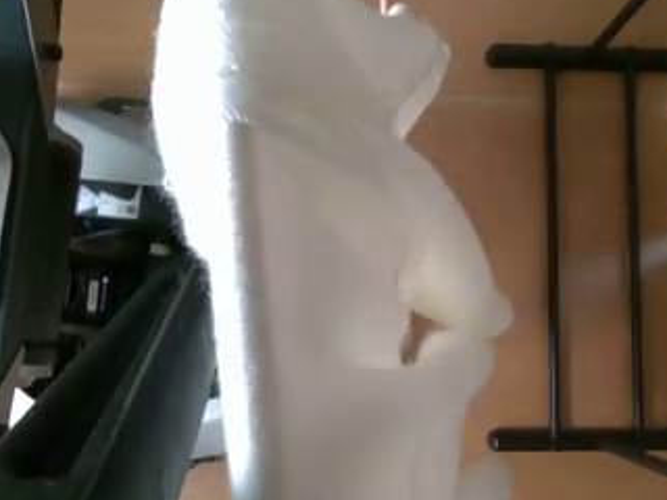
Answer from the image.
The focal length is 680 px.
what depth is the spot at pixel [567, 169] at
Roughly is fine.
about 123 centimetres
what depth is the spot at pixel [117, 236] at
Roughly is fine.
about 102 centimetres
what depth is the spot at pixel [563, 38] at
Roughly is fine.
about 127 centimetres
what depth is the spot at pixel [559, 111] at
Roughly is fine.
about 124 centimetres
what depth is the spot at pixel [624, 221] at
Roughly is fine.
about 120 centimetres
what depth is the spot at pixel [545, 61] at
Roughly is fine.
about 125 centimetres
